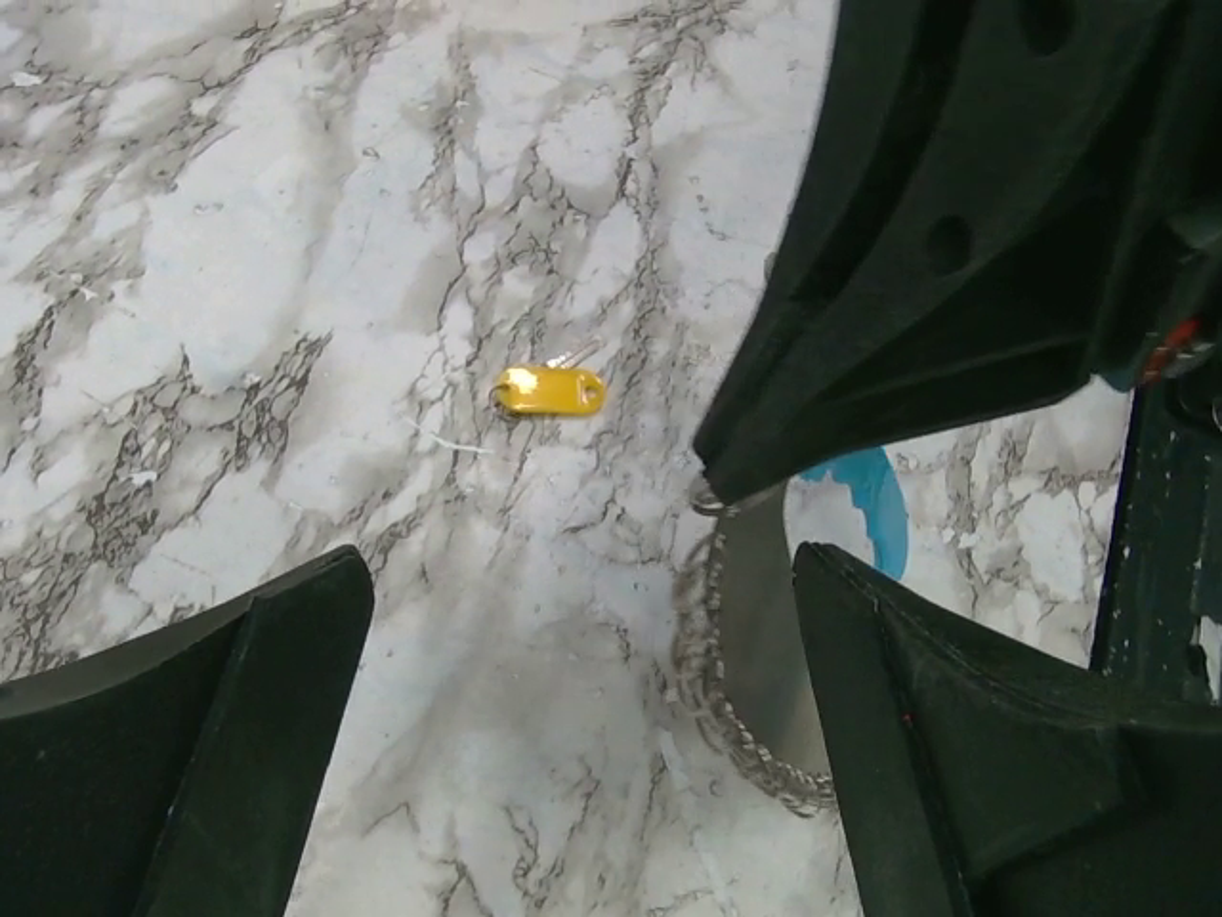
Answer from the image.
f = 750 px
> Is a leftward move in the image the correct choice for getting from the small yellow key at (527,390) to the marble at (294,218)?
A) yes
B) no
A
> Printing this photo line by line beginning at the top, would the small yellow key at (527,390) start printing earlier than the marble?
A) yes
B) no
B
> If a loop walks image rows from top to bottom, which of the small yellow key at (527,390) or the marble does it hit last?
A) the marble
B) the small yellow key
B
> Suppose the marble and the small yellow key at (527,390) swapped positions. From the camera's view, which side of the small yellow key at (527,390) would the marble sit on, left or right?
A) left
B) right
B
